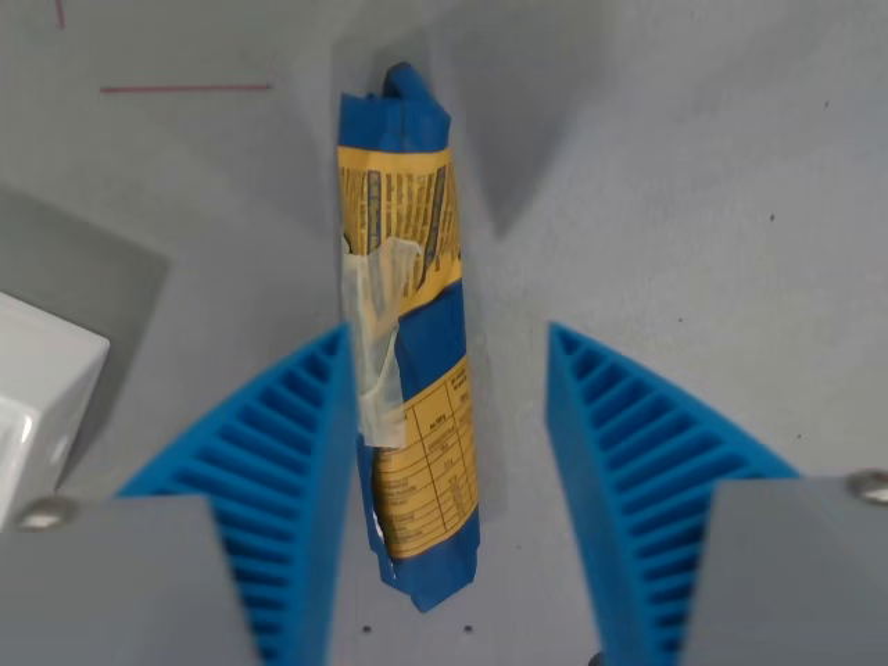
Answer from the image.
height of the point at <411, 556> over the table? Its height is 35 millimeters.
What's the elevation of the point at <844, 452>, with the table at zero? It's 0 millimeters up.
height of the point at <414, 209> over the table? Its height is 33 millimeters.
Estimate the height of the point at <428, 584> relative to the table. It's 33 millimeters up.
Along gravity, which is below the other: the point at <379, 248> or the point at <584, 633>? It's the point at <584, 633>.
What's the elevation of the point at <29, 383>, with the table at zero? Its height is 36 millimeters.
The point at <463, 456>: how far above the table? Its height is 20 millimeters.
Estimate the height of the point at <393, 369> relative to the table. It's 33 millimeters up.
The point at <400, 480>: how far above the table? It's 35 millimeters up.
